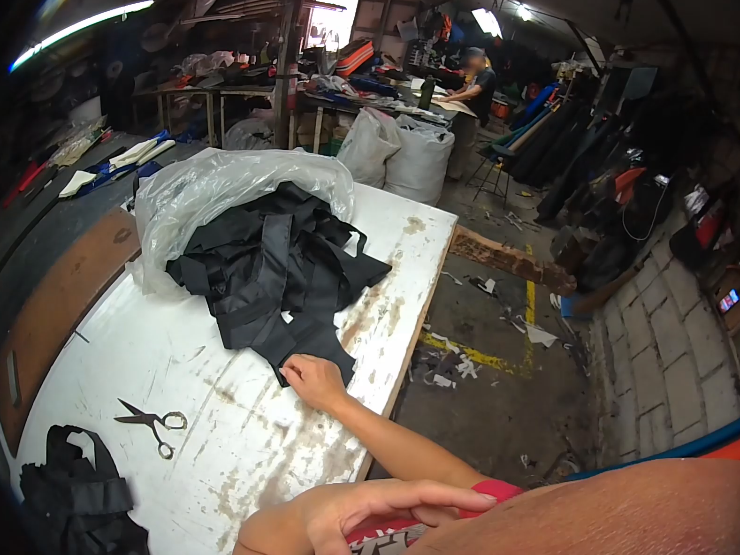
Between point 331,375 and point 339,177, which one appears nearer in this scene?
point 331,375

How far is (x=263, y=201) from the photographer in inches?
29.81

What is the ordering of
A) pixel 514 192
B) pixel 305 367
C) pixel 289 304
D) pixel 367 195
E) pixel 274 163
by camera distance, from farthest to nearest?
1. pixel 514 192
2. pixel 367 195
3. pixel 274 163
4. pixel 289 304
5. pixel 305 367

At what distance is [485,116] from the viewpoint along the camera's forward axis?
234.0 cm

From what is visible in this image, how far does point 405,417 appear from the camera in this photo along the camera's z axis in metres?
1.247

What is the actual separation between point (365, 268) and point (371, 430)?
359 mm

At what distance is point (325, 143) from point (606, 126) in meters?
2.593

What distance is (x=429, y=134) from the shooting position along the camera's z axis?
1604 millimetres

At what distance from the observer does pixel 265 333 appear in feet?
1.748

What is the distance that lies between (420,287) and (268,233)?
37.6 cm

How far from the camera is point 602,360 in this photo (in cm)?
136.8

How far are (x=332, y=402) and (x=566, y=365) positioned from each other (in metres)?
1.701

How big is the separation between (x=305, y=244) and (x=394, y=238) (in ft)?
0.893

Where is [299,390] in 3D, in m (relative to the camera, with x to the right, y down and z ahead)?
(-0.120, 0.186, 0.446)

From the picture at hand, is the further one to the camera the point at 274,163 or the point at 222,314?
the point at 274,163

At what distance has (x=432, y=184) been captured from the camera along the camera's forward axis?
1.617 meters

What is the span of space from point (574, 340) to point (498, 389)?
2.564 feet

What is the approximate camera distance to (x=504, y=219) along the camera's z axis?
2497mm

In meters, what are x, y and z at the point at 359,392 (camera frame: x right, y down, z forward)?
(-0.022, 0.211, 0.507)

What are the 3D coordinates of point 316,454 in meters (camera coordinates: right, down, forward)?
(-0.098, 0.294, 0.415)

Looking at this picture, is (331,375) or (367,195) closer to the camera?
(331,375)

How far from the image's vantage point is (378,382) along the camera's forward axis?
0.526m

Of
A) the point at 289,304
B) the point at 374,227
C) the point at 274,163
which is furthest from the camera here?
the point at 374,227
